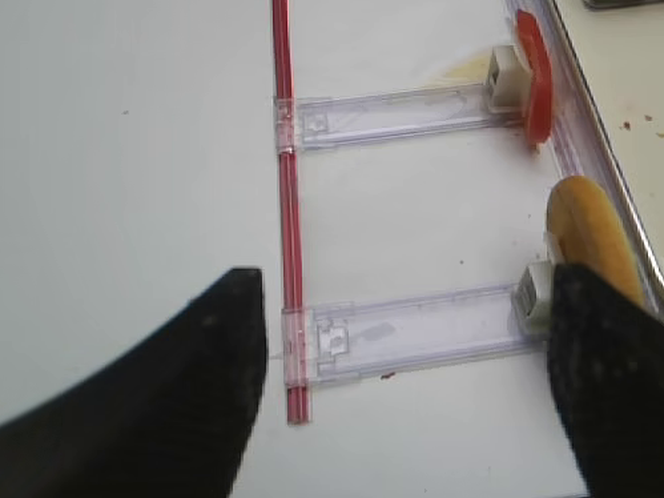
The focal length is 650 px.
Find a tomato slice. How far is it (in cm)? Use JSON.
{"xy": [536, 92], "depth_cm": 35.4}
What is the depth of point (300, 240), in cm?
36.3
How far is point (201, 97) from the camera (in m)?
0.42
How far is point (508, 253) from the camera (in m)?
0.36
